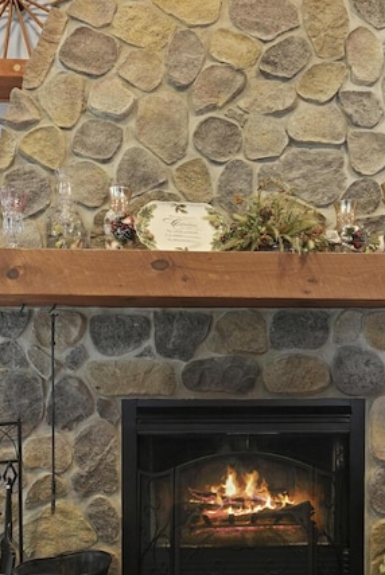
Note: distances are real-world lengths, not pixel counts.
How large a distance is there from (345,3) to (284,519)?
2076 mm

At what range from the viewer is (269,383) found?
8.72 ft

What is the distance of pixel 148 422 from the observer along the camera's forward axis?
261 centimetres

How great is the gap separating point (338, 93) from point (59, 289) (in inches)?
54.1

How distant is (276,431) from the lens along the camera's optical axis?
257 cm

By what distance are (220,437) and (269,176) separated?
106cm

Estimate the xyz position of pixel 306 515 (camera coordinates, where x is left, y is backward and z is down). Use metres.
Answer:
(-0.41, -2.27, 0.82)

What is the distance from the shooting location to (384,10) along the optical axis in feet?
8.93

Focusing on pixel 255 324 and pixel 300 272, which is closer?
pixel 300 272

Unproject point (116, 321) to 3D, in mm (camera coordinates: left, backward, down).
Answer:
(305, -2689, 149)

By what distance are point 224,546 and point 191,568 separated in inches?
6.2

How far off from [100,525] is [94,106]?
1.65 metres

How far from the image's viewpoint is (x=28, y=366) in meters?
2.65

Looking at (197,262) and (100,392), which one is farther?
(100,392)

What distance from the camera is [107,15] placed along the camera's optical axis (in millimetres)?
2713

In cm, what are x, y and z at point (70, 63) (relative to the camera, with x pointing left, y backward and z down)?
(46, -269, -85)

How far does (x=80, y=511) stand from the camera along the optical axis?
2.58 meters

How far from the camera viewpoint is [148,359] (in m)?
2.67

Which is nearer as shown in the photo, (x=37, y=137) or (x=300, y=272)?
(x=300, y=272)

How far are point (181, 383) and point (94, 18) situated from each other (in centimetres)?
146

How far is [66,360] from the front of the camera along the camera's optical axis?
8.73 feet
